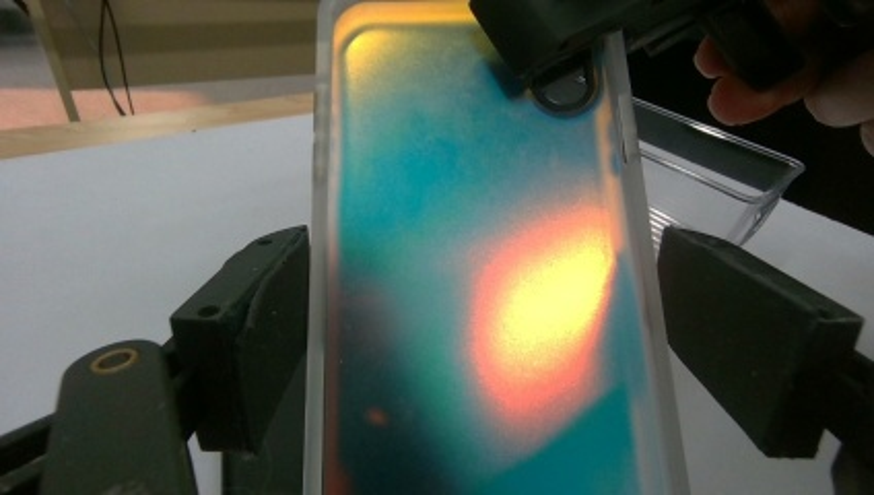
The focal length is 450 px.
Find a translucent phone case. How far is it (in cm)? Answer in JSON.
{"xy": [489, 374], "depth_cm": 8.5}
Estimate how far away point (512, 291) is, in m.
0.09
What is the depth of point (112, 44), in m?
1.18
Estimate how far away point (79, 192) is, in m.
0.27
